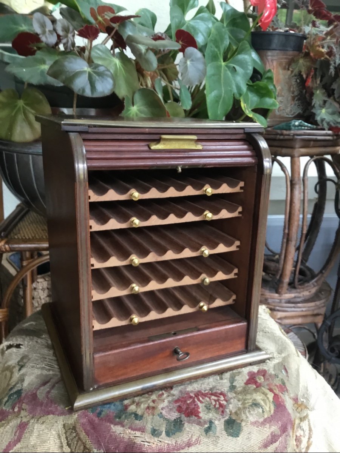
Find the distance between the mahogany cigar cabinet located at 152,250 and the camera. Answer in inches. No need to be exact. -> 29in
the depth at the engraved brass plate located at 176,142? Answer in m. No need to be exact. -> 0.69m
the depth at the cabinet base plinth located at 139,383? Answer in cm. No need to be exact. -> 73cm
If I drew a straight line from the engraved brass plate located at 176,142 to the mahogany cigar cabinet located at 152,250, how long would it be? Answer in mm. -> 148mm
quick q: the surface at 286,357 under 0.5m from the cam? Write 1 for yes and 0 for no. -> 0
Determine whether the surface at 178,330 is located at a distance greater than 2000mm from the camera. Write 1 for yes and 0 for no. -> 0
